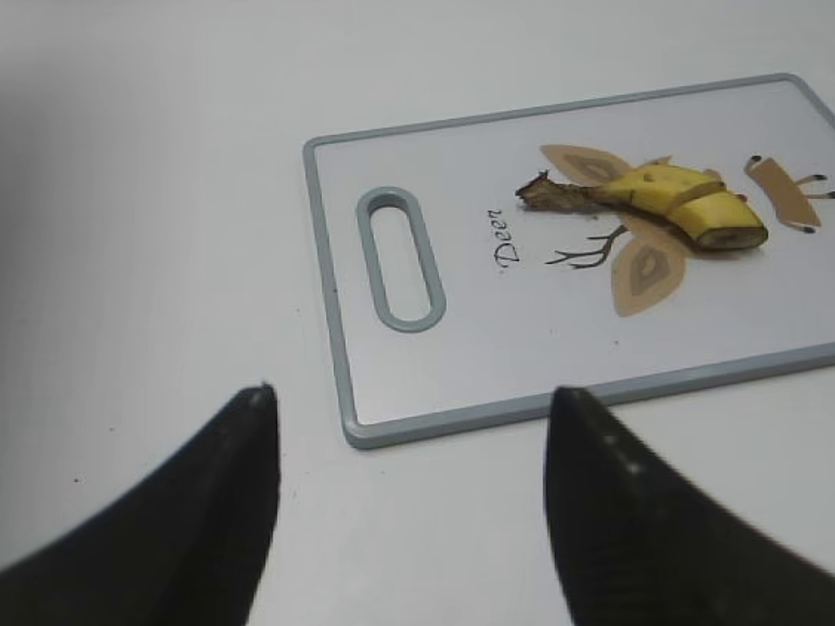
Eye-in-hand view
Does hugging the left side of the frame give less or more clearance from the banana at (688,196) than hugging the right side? more
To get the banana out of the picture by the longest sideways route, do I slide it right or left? left
